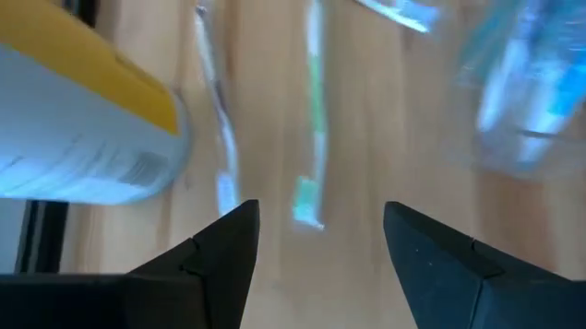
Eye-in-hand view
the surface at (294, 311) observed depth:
208 millimetres.
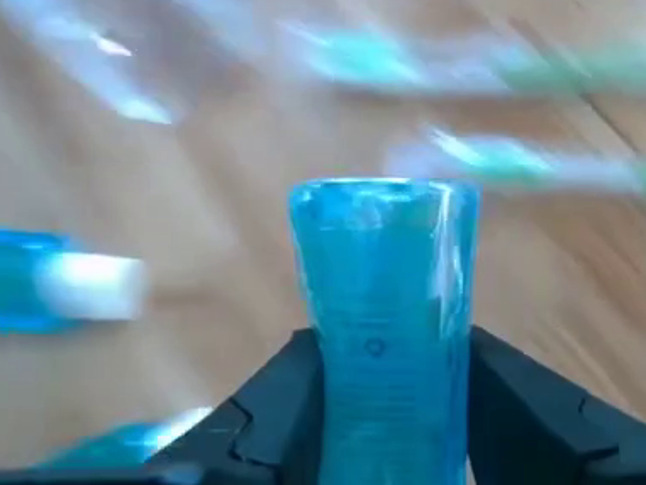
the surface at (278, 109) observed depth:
206 millimetres.
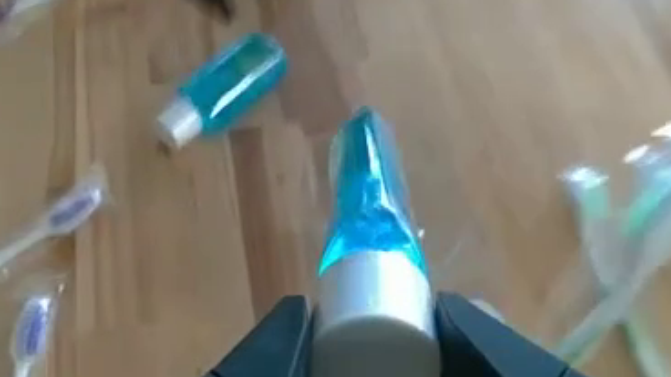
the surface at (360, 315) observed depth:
77 millimetres.
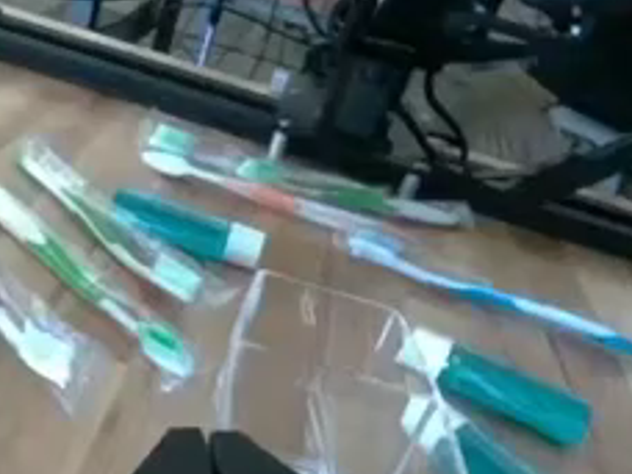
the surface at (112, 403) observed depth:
324 millimetres.
